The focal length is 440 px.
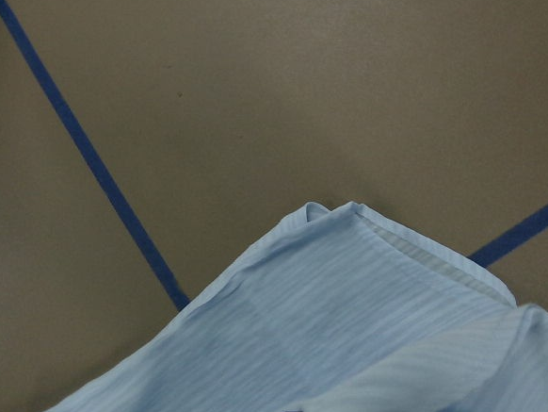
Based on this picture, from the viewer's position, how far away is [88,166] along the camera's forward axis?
289 mm

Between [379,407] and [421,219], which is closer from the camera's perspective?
[379,407]

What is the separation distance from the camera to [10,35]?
1.019ft

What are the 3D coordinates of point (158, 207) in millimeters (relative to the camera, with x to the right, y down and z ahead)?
(-73, 1, 276)

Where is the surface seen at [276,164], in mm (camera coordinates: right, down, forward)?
(1, -25, 263)

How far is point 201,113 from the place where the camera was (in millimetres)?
277

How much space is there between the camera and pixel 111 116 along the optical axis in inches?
11.37

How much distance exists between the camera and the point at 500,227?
0.233 m

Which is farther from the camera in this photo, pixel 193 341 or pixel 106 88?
pixel 106 88

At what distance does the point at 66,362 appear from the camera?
0.916 feet

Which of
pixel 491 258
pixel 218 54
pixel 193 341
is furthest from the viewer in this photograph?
pixel 218 54

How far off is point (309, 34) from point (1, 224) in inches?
9.63

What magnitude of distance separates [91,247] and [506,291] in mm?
247

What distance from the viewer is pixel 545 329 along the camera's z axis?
0.220 meters

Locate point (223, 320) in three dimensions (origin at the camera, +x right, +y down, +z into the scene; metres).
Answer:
(-0.030, 0.067, 0.257)

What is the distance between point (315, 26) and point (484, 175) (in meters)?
0.131

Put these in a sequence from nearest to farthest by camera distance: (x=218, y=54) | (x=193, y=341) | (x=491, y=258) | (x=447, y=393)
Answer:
1. (x=447, y=393)
2. (x=491, y=258)
3. (x=193, y=341)
4. (x=218, y=54)

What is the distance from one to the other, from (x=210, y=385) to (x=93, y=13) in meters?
0.255

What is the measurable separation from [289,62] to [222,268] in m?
0.132

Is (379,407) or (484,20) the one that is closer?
(379,407)

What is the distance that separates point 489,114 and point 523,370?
5.23 inches

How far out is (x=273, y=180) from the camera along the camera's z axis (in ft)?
0.862

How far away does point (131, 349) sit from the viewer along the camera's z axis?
271 mm
